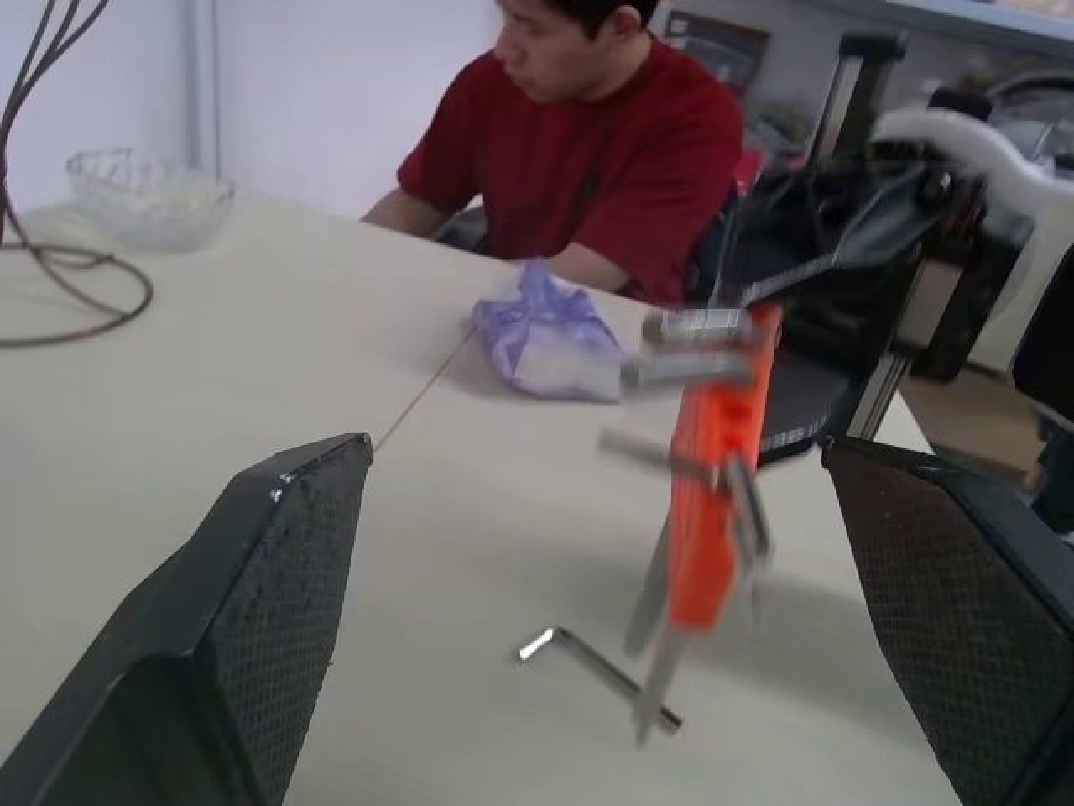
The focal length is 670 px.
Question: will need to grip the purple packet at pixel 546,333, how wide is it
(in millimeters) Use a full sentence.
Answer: The span of the purple packet at pixel 546,333 from edge to edge is 111 millimeters.

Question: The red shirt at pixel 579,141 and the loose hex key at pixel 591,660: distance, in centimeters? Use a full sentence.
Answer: The distance of the red shirt at pixel 579,141 from the loose hex key at pixel 591,660 is about 72.9 centimeters.

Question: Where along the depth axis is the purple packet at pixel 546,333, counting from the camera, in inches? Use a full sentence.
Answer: From the lens, the purple packet at pixel 546,333 is about 17.6 inches away.

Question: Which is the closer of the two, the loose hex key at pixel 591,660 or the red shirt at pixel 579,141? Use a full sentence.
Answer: Of the loose hex key at pixel 591,660 and the red shirt at pixel 579,141, the camera is closer to the loose hex key.

